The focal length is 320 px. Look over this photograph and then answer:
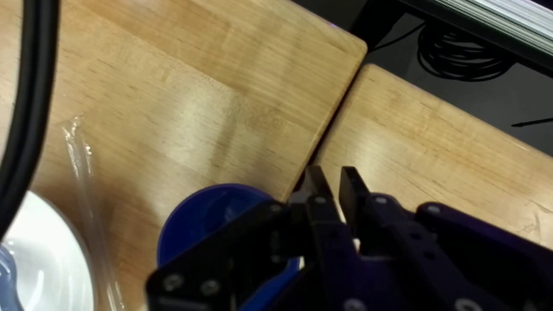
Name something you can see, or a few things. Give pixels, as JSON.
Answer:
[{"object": "blue cup", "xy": [211, 216]}, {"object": "clear plastic strip", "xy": [86, 185]}]

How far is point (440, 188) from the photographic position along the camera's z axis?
284 millimetres

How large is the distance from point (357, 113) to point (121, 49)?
0.216 metres

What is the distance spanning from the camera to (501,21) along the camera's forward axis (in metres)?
0.323

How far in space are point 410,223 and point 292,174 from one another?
0.178 m

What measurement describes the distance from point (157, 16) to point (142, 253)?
0.208m

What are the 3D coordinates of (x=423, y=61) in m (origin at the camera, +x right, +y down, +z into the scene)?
(0.264, -0.170, 0.573)

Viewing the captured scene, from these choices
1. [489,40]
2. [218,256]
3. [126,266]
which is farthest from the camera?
[489,40]

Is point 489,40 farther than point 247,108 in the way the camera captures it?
Yes

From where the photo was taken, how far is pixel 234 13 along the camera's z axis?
28.3 centimetres

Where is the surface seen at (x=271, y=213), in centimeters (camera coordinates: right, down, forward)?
(-0.2, 2.1, 11.6)

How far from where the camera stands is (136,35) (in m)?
0.279

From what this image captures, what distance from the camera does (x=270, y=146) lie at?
28.1 centimetres

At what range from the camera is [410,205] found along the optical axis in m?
0.283

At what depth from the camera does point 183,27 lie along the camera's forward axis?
0.922 ft

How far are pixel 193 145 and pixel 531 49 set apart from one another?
1.198 ft

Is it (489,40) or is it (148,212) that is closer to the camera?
(148,212)

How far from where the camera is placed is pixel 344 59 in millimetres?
286
